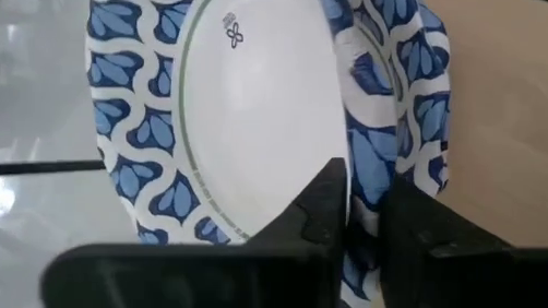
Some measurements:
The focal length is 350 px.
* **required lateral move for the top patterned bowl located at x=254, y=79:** left
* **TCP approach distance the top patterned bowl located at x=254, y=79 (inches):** 3.1
